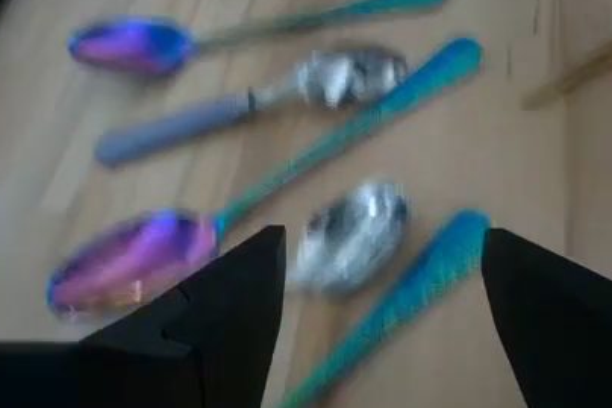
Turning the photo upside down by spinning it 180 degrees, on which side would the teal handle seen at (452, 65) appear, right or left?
left
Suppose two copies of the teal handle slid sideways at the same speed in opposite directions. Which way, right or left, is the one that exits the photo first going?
right
